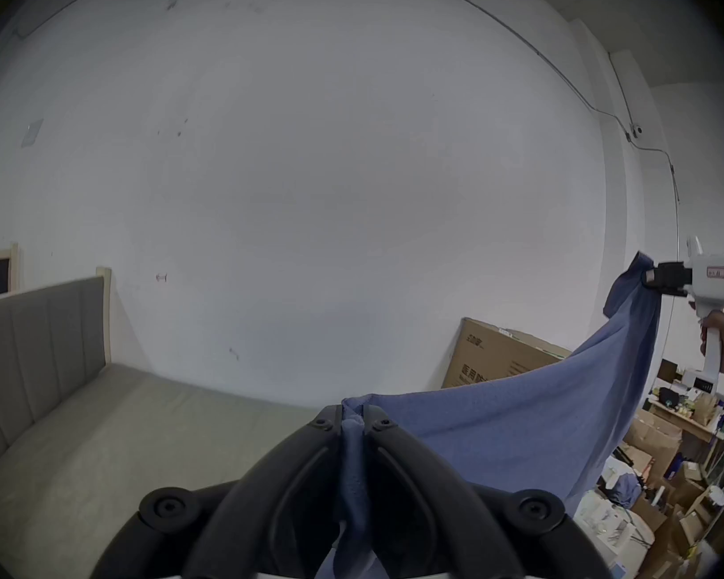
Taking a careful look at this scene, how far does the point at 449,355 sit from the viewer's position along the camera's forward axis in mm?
1107

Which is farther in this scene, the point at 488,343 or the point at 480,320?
the point at 480,320

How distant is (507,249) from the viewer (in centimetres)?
111.4

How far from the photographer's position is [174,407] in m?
0.628

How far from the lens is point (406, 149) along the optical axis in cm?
91.7

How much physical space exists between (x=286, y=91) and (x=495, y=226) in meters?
1.086

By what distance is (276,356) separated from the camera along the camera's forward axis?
895mm

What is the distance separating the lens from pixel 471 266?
1069 millimetres

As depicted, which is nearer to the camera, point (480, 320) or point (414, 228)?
point (414, 228)

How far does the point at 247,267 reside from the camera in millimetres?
825

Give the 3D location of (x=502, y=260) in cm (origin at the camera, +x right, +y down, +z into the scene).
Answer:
(68.7, -14.8, 111.3)

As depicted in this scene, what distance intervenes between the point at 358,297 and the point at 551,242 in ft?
3.942

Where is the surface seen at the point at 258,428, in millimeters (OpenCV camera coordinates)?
(-342, 459, 704)

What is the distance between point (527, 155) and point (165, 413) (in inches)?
78.90

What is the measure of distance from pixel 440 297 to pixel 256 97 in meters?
1.114

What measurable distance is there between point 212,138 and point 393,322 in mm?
1012

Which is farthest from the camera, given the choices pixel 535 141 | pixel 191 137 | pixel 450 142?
pixel 535 141

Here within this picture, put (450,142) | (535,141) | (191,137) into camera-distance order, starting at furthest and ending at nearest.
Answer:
(535,141) → (450,142) → (191,137)

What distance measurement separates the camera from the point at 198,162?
0.714 m

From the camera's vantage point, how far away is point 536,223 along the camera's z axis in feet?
3.776

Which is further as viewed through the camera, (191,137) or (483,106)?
(483,106)

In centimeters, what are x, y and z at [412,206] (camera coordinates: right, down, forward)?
(20.0, -33.2, 95.7)

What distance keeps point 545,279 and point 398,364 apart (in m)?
1.005
